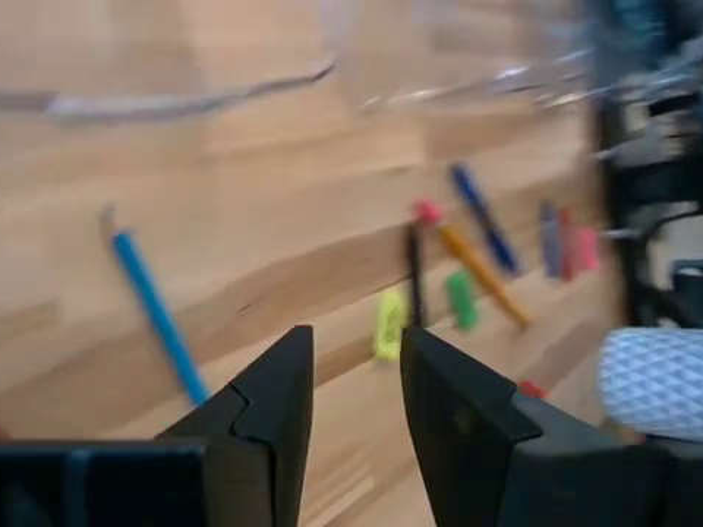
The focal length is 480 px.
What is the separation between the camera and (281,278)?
0.303 m

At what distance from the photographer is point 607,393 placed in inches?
23.92

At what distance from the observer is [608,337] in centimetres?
63.8

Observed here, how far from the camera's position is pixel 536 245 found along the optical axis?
1.732 ft

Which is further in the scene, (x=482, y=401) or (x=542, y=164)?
(x=542, y=164)

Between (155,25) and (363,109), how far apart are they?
15.9 cm

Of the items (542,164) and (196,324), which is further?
(542,164)

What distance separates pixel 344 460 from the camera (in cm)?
33.0

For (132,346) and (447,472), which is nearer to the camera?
(447,472)

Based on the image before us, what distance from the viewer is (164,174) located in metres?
0.255

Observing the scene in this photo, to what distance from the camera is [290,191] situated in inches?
12.31

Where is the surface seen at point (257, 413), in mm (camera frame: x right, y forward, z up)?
(-13, 65, -21)

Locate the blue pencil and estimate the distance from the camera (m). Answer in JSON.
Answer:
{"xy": [155, 316], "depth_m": 0.243}

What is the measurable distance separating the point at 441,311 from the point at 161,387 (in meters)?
0.243

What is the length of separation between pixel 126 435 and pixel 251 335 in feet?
0.284

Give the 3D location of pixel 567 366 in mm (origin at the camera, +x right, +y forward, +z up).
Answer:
(248, 560, -119)

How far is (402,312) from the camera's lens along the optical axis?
37.7 centimetres

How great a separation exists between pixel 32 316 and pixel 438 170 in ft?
1.064
